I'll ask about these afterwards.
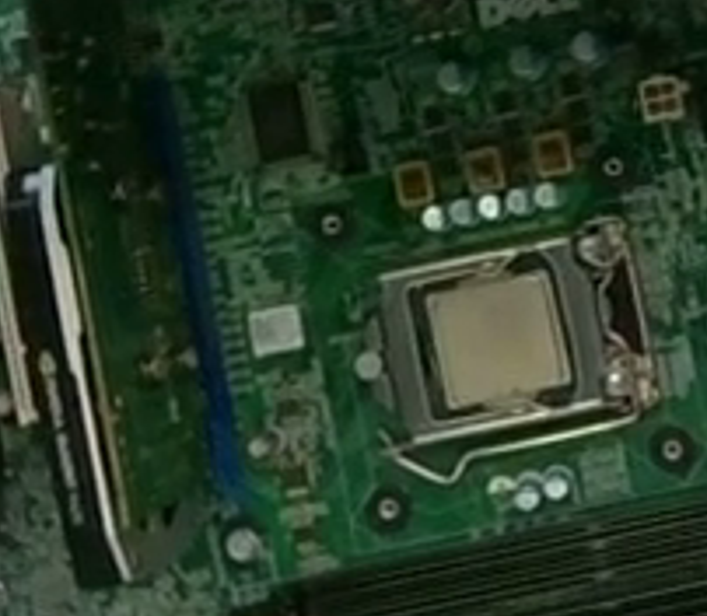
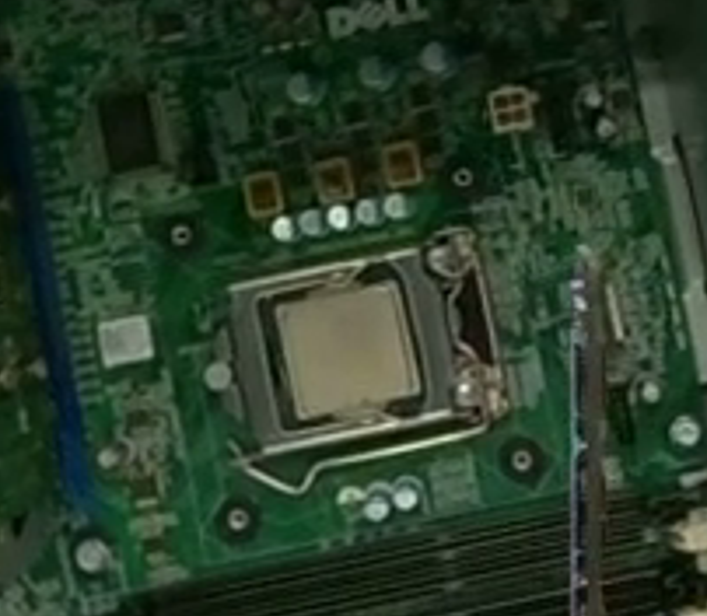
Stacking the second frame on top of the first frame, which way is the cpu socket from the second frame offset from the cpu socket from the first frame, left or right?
left

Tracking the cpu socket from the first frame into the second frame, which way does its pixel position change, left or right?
left

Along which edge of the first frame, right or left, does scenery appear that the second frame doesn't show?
left

